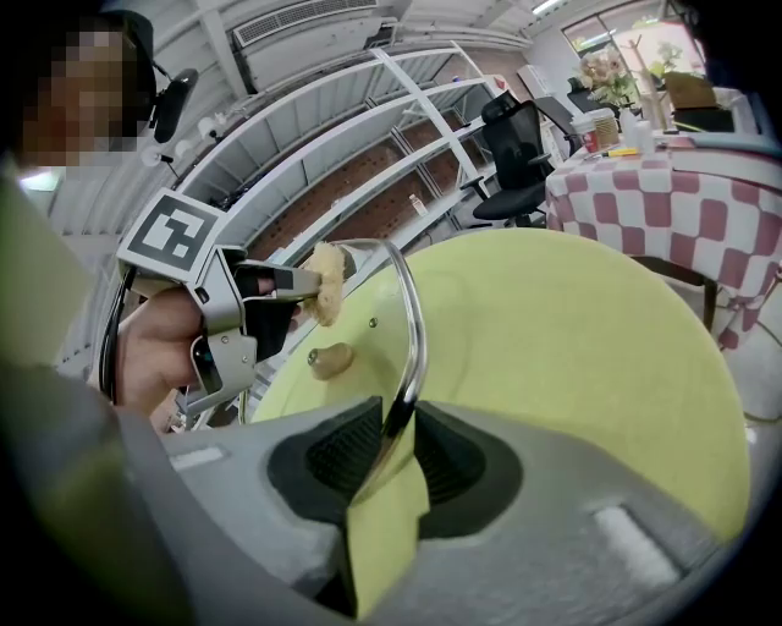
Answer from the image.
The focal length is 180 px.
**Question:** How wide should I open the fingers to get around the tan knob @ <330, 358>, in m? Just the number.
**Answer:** 0.04

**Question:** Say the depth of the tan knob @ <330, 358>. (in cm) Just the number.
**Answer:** 21

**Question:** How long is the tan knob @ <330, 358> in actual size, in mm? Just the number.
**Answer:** 56

